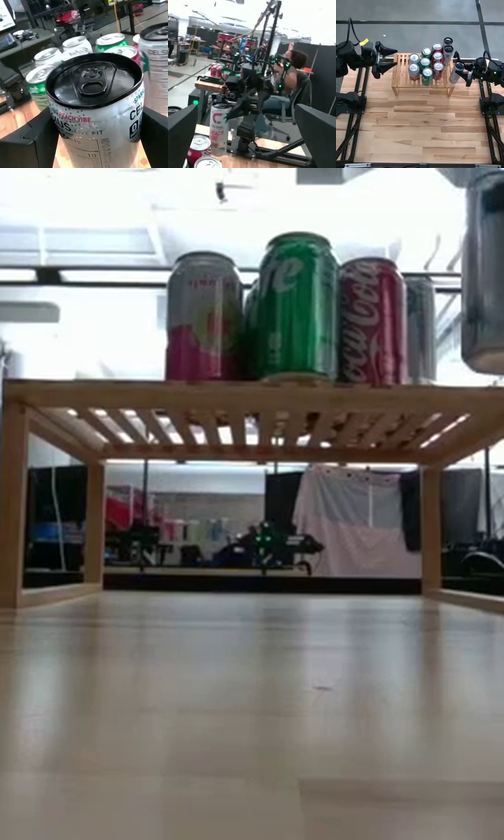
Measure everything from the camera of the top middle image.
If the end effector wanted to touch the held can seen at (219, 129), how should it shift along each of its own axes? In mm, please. left 54, down 212 and forward 270
